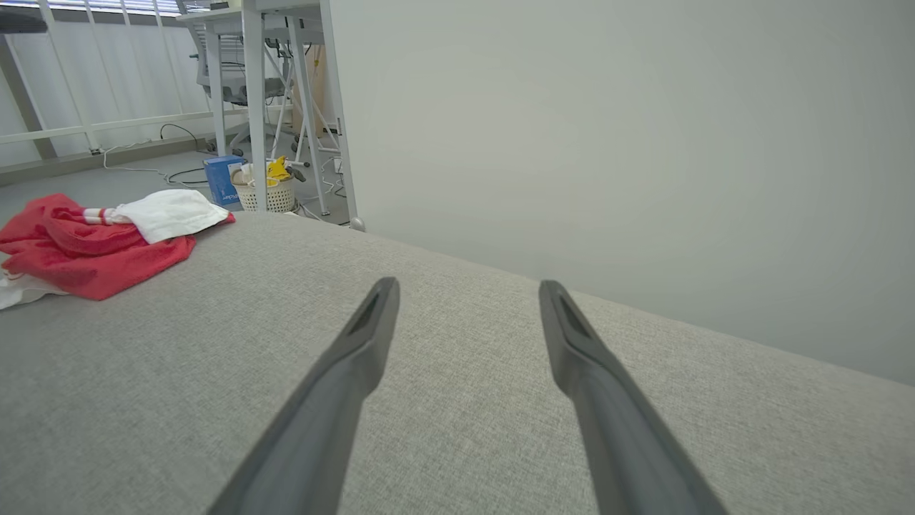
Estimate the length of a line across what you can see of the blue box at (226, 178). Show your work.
True size ≈ 20.9 cm
Endpoints: (221, 155), (233, 202)
Size in pixels = √((233 − 221)² + (202 − 155)²) = 49 px
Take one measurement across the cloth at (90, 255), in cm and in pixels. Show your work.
True size ≈ 8.0 cm
Endpoints: (78, 295), (106, 209)
Size in pixels = √((106 − 78)² + (295 − 209)²) = 90 px
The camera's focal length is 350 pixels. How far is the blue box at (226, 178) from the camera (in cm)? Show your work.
Depth = focal length × true size / size in pixels = 350 × 20.9 / 49 = 149.3 cm
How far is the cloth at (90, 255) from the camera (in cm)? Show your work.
Depth = focal length × true size / size in pixels = 350 × 8.0 / 90 = 31.1 cm
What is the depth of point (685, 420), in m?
0.195
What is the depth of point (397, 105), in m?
0.613
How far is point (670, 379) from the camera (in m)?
0.225
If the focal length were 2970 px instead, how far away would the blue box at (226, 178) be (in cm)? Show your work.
Depth = focal length × true size / size in pixels = 2970 × 20.9 / 49 = 1266.8 cm
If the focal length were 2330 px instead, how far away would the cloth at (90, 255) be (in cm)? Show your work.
Depth = focal length × true size / size in pixels = 2330 × 8.0 / 90 = 207.1 cm
